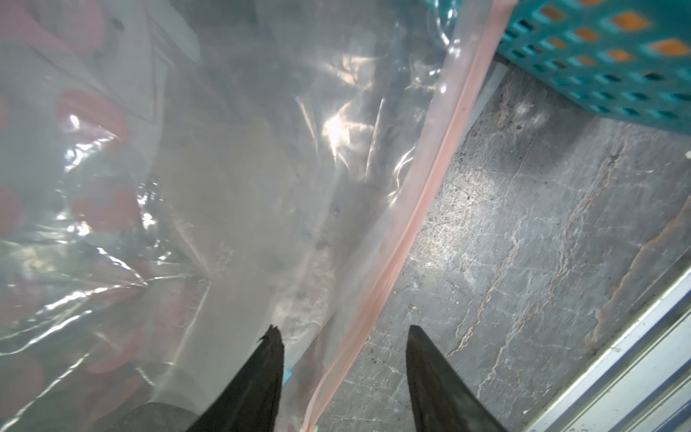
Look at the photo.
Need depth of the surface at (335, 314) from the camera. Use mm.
159
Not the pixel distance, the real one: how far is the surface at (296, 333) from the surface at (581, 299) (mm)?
174
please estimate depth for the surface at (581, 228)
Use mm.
131
